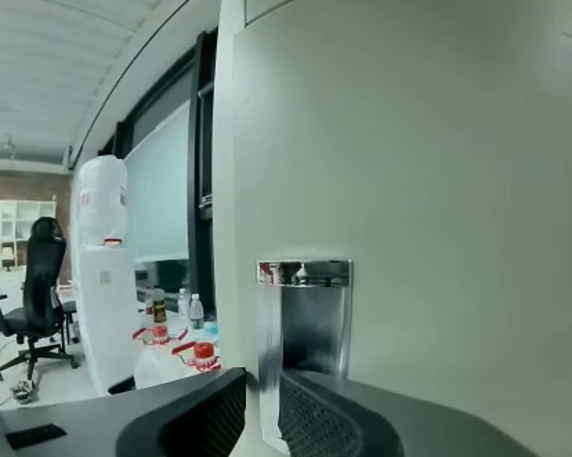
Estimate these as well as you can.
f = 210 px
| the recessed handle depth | 9 centimetres |
